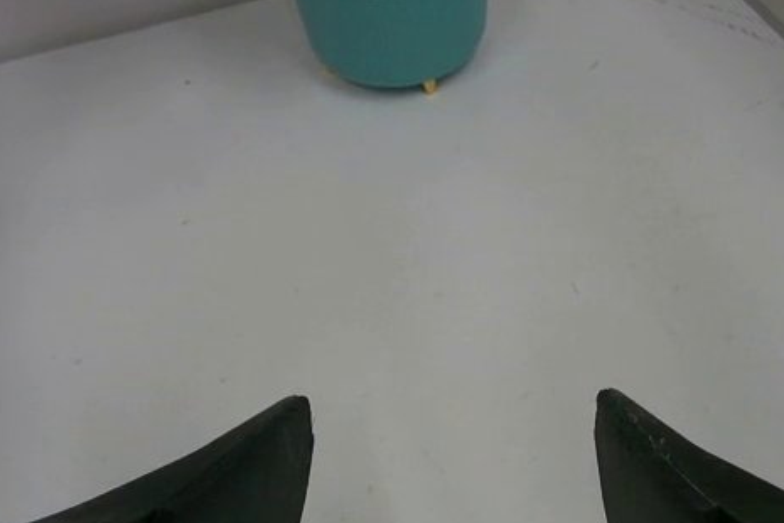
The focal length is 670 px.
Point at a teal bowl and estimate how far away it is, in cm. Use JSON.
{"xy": [381, 36], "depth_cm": 47.0}
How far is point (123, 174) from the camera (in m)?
0.49
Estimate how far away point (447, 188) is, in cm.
47.7
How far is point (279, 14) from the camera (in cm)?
58.9
